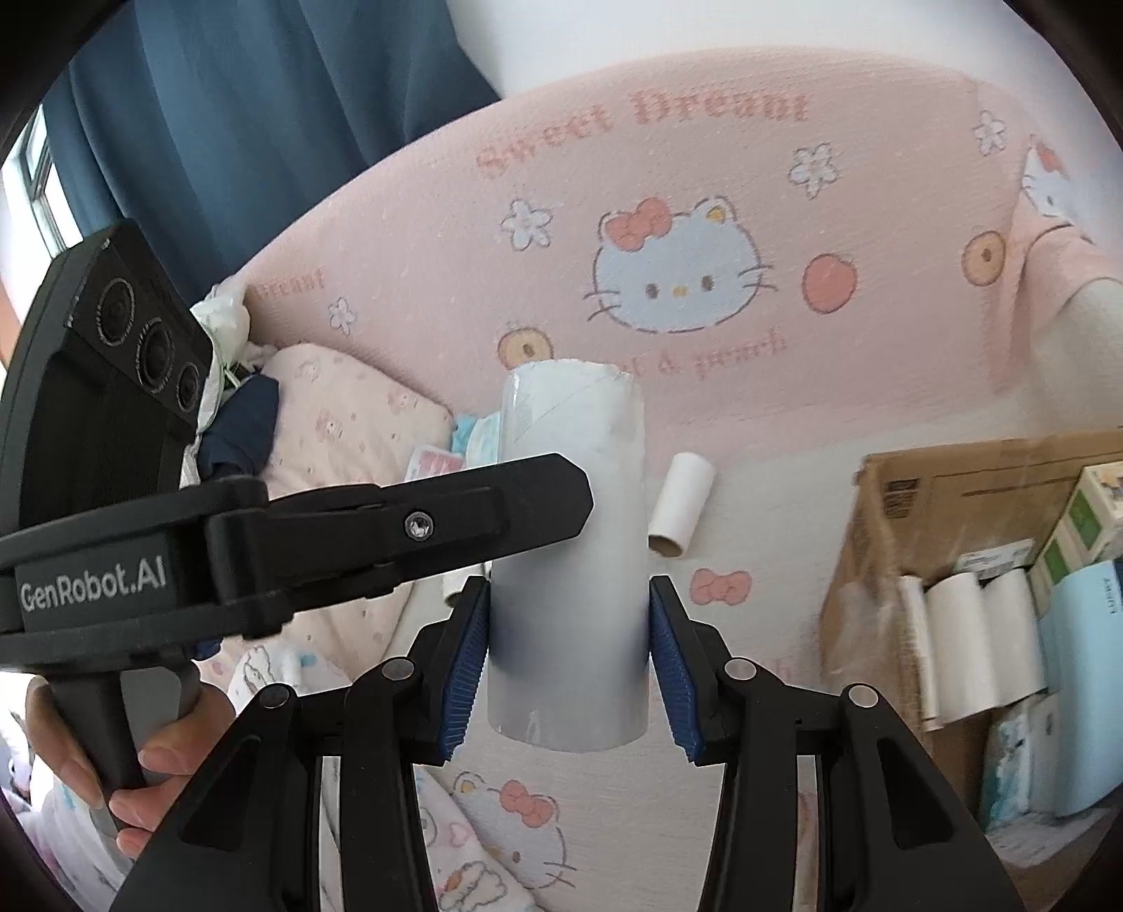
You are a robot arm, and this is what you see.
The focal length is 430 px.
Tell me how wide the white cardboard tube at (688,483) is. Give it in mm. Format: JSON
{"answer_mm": 43}
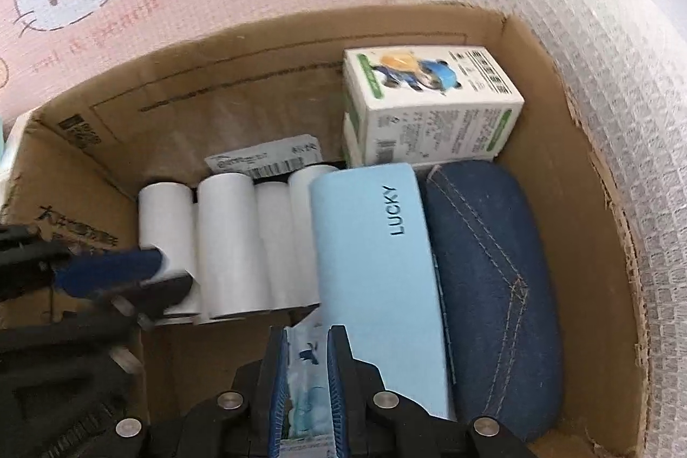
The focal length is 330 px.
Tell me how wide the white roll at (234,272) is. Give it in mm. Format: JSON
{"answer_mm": 45}
